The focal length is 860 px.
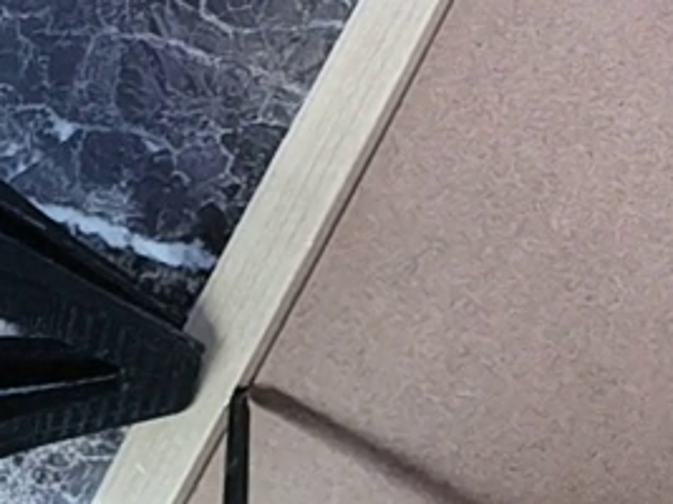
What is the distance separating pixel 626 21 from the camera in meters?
0.174

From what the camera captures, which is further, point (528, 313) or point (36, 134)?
point (36, 134)

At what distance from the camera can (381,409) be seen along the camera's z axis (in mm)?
171

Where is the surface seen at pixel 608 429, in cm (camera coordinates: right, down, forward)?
(5.2, 3.2, 15.5)

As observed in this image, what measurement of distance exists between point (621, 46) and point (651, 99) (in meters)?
0.013

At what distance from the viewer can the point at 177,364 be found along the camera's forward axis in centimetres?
17.0

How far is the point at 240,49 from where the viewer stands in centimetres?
22.7

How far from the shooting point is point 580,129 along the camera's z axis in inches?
6.77

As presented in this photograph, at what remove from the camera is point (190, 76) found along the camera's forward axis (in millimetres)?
231

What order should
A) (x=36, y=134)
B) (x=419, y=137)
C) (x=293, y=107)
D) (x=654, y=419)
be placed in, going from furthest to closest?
1. (x=36, y=134)
2. (x=293, y=107)
3. (x=419, y=137)
4. (x=654, y=419)

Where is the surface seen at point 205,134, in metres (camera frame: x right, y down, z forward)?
(-0.034, -0.031, 0.224)

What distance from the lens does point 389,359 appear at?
173 mm

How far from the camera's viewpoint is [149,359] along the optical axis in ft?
0.546

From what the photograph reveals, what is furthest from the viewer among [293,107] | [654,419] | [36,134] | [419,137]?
[36,134]

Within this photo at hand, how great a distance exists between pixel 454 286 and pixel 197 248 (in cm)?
7.4

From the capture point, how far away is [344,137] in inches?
7.19

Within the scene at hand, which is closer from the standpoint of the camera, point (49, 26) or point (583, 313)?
point (583, 313)

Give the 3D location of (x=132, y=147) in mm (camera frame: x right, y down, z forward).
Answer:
(-55, -29, 231)

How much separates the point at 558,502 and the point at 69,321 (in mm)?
98

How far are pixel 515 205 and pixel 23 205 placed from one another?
0.327 ft

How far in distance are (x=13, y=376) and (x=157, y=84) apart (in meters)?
0.097

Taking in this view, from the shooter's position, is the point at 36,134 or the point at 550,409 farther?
the point at 36,134
